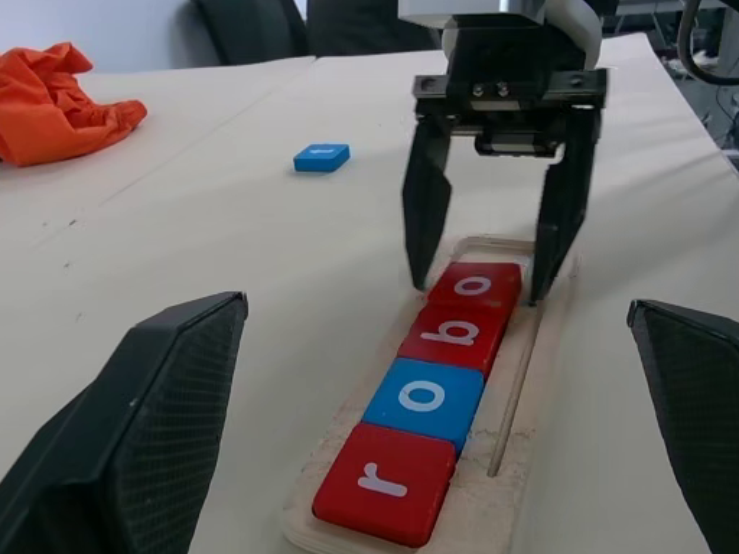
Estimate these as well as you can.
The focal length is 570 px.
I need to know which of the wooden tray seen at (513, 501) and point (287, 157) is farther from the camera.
point (287, 157)
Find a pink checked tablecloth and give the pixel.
pink checked tablecloth not visible
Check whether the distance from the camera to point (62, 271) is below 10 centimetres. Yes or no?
no
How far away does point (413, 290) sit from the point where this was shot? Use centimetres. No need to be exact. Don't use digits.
twenty-five centimetres
